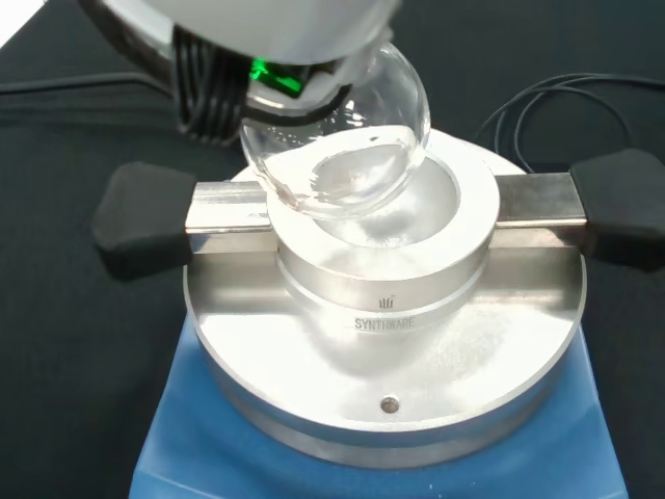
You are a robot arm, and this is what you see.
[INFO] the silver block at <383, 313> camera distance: 200 mm
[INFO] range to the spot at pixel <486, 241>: 202 mm
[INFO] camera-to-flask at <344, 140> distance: 164 mm
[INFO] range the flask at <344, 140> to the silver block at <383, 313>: 62 mm
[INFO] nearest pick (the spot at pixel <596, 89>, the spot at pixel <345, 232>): the spot at pixel <345, 232>
